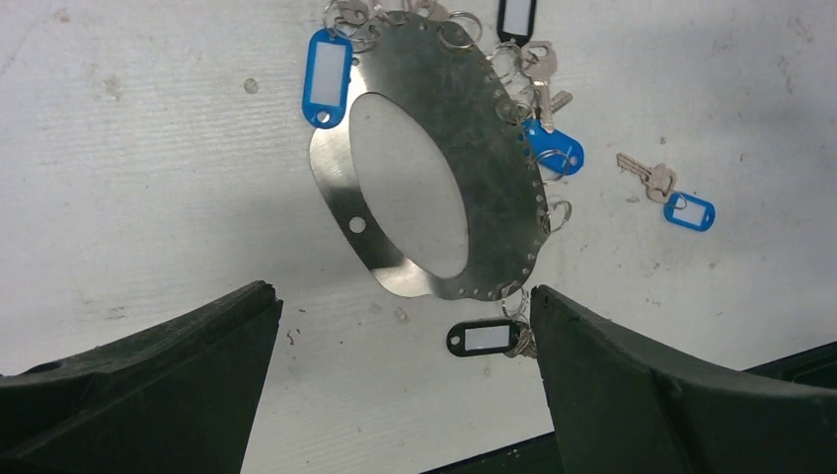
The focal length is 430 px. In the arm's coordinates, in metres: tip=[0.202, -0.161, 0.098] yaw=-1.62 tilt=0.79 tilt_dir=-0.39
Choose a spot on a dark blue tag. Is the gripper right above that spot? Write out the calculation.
Dark blue tag: at (555, 151)
Spot straight below the gripper: (355, 249)
Offset right in the picture ≈ 0.120 m
Offset up in the picture ≈ 0.055 m
Picture right, in the arm's axes = (cos(yaw), sin(yaw)) = (cos(-1.62), sin(-1.62)) = (-0.049, -0.999)
Picture up, in the arm's axes = (-sin(yaw), cos(yaw)) = (0.999, -0.049)
Move = offset right * picture right + offset up * picture up = 0.120 * (-0.049, -0.999) + 0.055 * (0.999, -0.049) = (0.049, -0.123) m
Goal = tip + move = (0.202, -0.161) + (0.049, -0.123) = (0.251, -0.284) m
Distance to move = sqrt(0.049^2 + (-0.123)^2) = 0.132 m
Lined up (within 0.02 m)? 0.132 >= 0.02, so no
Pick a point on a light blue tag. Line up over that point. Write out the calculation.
Light blue tag: at (325, 77)
Spot straight below the gripper: (355, 249)
Offset right in the picture ≈ -0.014 m
Offset up in the picture ≈ 0.089 m
Picture right, in the arm's axes = (cos(yaw), sin(yaw)) = (cos(-1.62), sin(-1.62)) = (-0.049, -0.999)
Picture up, in the arm's axes = (-sin(yaw), cos(yaw)) = (0.999, -0.049)
Move = offset right * picture right + offset up * picture up = -0.014 * (-0.049, -0.999) + 0.089 * (0.999, -0.049) = (0.090, 0.010) m
Goal = tip + move = (0.202, -0.161) + (0.090, 0.010) = (0.292, -0.151) m
Distance to move = sqrt(0.090^2 + 0.010^2) = 0.091 m
Lined up already (within 0.02 m)? 0.091 >= 0.02, so no
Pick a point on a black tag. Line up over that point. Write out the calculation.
Black tag: at (481, 338)
Spot straight below the gripper: (355, 249)
Offset right in the picture ≈ 0.077 m
Offset up in the picture ≈ -0.059 m
Picture right, in the arm's axes = (cos(yaw), sin(yaw)) = (cos(-1.62), sin(-1.62)) = (-0.049, -0.999)
Picture up, in the arm's axes = (-sin(yaw), cos(yaw)) = (0.999, -0.049)
Move = offset right * picture right + offset up * picture up = 0.077 * (-0.049, -0.999) + (-0.059) * (0.999, -0.049) = (-0.063, -0.074) m
Goal = tip + move = (0.202, -0.161) + (-0.063, -0.074) = (0.139, -0.235) m
Distance to move = sqrt((-0.063)^2 + (-0.074)^2) = 0.097 m
Lined up already (within 0.02 m)? 0.097 >= 0.02, so no
